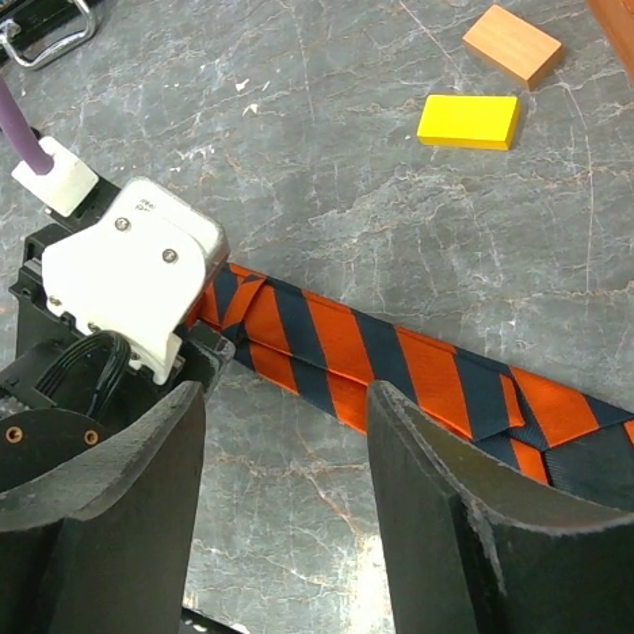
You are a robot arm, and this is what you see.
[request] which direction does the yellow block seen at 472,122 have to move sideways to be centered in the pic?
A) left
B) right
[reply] A)
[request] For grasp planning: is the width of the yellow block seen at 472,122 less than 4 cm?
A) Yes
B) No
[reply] A)
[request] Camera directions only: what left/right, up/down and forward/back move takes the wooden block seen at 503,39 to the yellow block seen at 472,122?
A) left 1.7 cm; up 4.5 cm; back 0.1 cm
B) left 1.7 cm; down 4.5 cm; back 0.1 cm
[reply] B)
